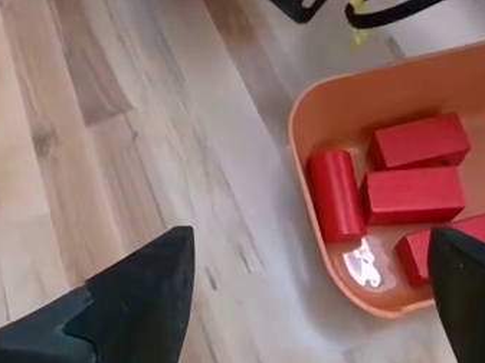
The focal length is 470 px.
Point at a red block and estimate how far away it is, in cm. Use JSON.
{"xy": [428, 141], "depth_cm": 32.1}
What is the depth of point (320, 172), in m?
0.317
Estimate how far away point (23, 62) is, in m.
0.407
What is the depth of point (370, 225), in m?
0.323
